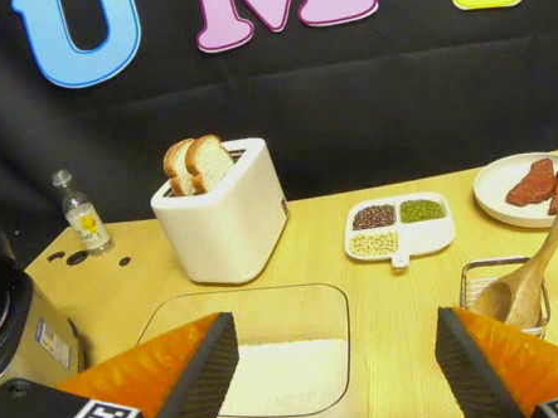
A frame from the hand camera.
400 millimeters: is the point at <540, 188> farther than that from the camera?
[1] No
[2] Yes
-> [2] Yes
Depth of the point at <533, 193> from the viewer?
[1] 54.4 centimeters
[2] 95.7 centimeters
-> [1] 54.4 centimeters
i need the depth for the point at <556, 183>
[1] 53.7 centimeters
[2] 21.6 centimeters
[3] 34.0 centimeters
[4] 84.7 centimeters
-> [1] 53.7 centimeters
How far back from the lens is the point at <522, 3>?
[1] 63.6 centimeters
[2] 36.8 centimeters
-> [1] 63.6 centimeters
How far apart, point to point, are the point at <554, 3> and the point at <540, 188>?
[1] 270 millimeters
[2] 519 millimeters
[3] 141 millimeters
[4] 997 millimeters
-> [2] 519 millimeters
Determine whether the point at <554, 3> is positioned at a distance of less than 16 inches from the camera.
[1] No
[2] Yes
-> [1] No
